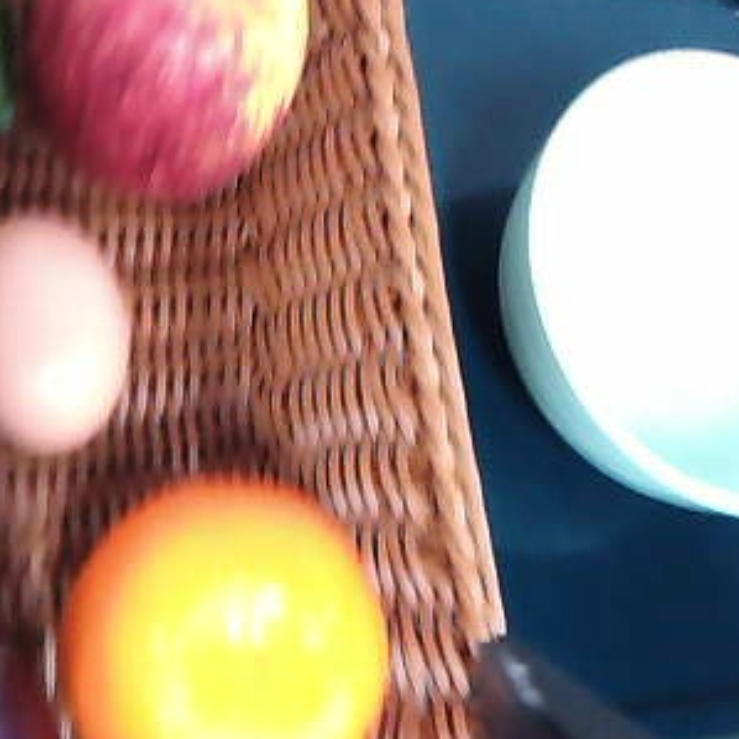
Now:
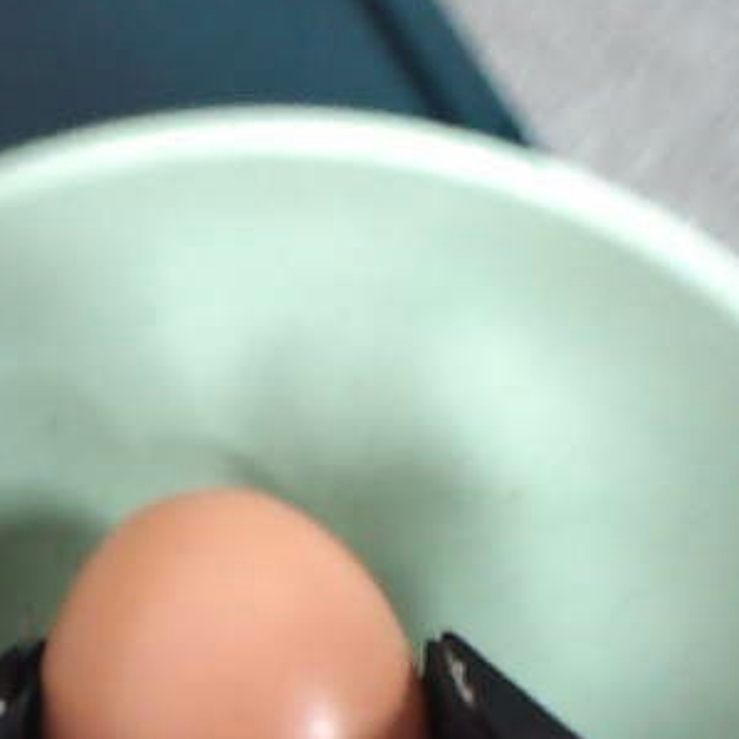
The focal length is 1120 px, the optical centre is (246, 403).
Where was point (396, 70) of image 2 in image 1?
out of view
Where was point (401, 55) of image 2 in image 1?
out of view
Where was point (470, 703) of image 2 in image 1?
on the gripper
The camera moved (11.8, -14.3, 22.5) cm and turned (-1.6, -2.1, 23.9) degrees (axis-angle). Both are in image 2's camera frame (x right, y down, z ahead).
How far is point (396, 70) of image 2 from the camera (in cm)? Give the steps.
Match in image 1: out of view, so can't triangulate
Estimated depth ≈ 18.9 cm
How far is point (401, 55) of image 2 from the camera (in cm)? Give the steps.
Match in image 1: out of view, so can't triangulate
Estimated depth ≈ 18.9 cm
